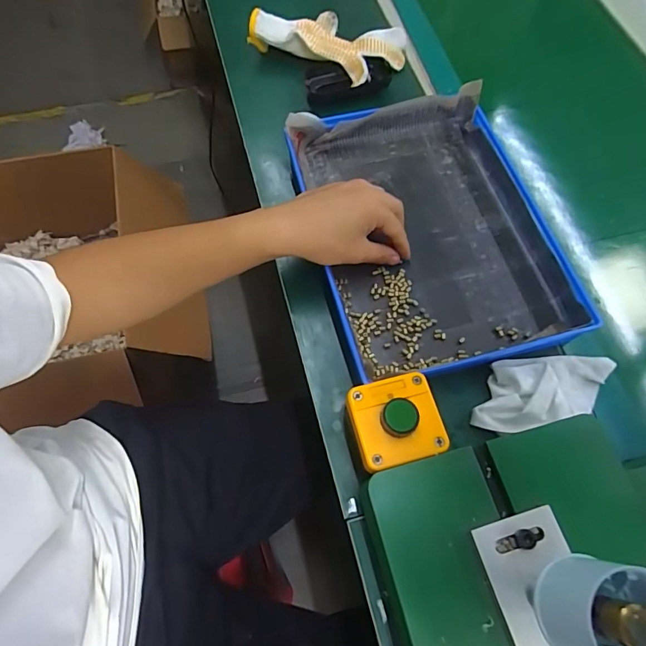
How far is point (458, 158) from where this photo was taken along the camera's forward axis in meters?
0.544

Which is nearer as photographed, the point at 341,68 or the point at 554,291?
the point at 554,291

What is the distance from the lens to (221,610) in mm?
506

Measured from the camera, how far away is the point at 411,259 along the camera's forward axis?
0.473m

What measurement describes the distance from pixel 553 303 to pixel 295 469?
14.21 inches

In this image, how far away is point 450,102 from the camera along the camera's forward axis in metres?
0.534

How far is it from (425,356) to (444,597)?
0.202 metres

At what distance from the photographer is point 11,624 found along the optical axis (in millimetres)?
298

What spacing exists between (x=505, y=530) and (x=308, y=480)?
322 mm

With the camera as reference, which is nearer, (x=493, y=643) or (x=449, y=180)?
(x=493, y=643)

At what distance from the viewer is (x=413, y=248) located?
0.478m

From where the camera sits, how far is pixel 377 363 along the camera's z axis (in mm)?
426

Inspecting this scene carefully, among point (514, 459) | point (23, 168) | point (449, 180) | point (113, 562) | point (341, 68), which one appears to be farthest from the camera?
point (23, 168)

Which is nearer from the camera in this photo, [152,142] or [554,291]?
[554,291]

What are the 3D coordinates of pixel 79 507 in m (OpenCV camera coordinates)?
(-0.228, 0.173, 0.416)

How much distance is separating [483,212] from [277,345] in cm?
84.9

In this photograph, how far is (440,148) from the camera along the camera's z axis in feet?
1.797

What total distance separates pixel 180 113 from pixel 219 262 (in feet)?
4.718

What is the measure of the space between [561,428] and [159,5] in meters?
1.984

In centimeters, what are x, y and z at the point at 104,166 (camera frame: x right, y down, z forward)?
(-52.1, -37.3, 106.2)

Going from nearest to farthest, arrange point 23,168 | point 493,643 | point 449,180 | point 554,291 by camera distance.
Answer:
point 493,643, point 554,291, point 449,180, point 23,168

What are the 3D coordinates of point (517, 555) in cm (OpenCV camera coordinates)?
(13.2, 15.7, 30.0)

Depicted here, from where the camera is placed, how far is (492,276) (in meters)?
0.470
